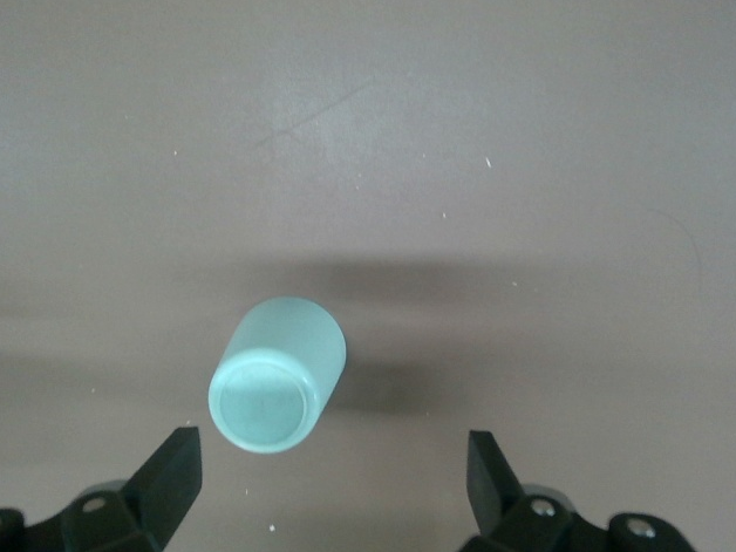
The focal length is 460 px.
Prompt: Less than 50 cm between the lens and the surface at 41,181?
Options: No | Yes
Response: Yes

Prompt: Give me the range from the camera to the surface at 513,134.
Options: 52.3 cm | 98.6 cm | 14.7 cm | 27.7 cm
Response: 27.7 cm

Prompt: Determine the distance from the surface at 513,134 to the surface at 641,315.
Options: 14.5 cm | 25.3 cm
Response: 14.5 cm

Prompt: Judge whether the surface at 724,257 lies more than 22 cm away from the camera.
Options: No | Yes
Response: Yes

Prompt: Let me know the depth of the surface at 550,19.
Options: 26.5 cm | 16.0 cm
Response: 26.5 cm

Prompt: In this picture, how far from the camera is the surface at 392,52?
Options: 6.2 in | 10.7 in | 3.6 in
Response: 10.7 in

